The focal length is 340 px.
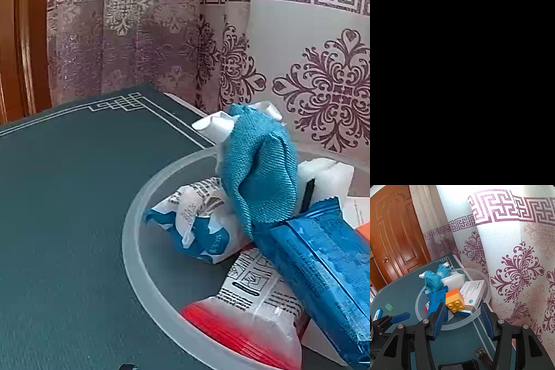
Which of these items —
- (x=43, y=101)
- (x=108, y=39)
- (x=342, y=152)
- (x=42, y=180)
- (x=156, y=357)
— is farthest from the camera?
(x=43, y=101)

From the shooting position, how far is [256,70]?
0.343 m

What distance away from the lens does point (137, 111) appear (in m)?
0.457

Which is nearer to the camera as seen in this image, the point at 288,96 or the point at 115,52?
the point at 288,96

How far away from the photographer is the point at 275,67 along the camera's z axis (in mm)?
329

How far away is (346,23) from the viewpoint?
28.6cm

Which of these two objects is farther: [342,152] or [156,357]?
[342,152]

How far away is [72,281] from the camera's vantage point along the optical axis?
0.204 meters

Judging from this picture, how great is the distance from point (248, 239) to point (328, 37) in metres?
0.240

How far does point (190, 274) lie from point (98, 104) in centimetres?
36.8

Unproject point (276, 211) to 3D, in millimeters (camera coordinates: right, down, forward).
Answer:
(46, 13, 167)

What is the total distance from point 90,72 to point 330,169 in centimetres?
43.1

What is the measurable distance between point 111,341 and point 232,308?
0.233 ft

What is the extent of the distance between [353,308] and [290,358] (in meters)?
0.040

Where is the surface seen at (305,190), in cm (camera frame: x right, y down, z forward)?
(6.7, 0.2, 18.1)

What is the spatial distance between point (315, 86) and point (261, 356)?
28.2 cm

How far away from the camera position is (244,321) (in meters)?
0.147

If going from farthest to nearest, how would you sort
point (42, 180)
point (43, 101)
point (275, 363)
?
point (43, 101) → point (42, 180) → point (275, 363)

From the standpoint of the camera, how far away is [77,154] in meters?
0.354

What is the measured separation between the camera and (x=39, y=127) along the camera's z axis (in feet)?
1.422

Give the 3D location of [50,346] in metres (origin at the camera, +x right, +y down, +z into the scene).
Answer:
(-0.080, 0.084, 0.162)

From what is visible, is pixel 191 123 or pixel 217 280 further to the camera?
pixel 191 123

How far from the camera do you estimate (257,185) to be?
16.6 centimetres
